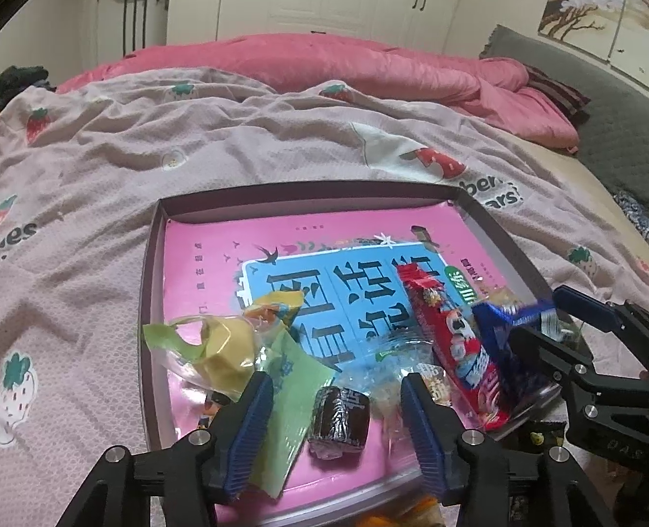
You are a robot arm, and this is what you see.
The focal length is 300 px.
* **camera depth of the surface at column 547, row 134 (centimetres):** 86.4
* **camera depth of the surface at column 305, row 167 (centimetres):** 32.8
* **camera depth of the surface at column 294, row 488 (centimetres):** 11.5
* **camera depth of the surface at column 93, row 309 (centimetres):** 16.2
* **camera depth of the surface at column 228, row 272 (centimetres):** 20.4
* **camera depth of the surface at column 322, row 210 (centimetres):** 26.8
